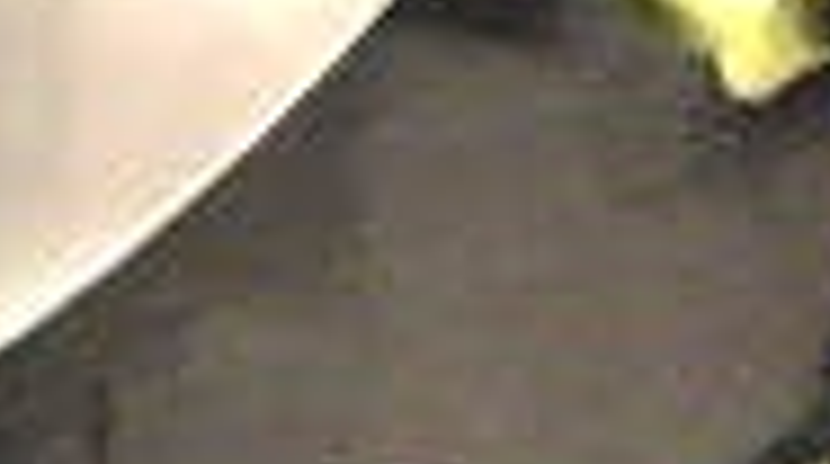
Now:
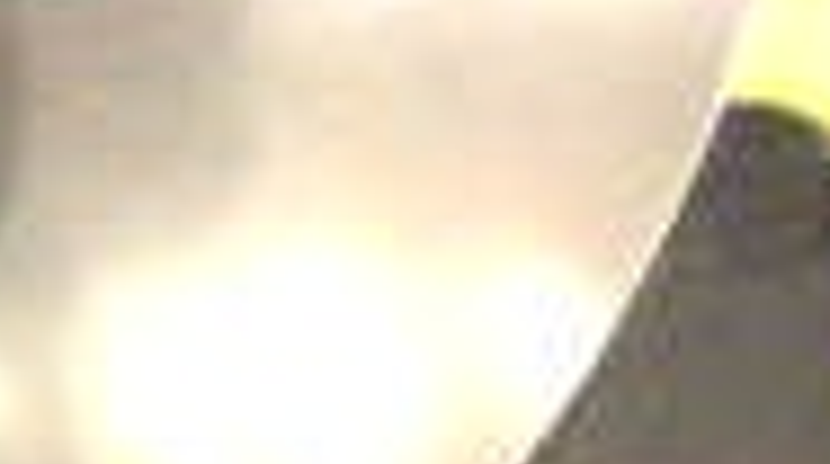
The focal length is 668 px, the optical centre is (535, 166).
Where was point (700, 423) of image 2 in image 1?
[590, 364]
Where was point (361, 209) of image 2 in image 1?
out of view
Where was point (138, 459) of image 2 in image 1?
out of view
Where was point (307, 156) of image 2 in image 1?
out of view
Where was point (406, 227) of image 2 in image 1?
out of view
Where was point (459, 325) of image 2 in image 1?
out of view
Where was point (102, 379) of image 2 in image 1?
out of view
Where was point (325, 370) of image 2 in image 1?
out of view
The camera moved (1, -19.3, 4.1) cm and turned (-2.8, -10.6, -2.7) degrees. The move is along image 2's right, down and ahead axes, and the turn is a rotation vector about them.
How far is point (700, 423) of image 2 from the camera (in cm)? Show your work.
Match in image 1: (590, 364)
Lens distortion: too large to triangulate
Depth ≈ 147.5 cm
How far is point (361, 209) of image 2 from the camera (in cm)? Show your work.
Match in image 1: out of view, so can't triangulate
Depth ≈ 16.2 cm
